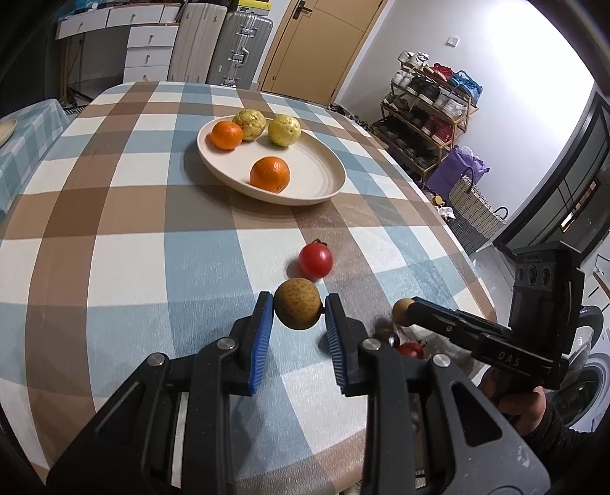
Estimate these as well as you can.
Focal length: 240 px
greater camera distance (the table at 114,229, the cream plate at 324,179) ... The cream plate
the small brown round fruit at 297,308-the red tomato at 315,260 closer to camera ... The small brown round fruit
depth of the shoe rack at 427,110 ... 143.1 cm
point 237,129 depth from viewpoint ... 26.8 cm
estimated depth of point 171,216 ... 19.1 cm
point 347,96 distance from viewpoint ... 235.3 cm
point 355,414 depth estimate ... 13.6 cm
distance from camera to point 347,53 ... 197.3 cm
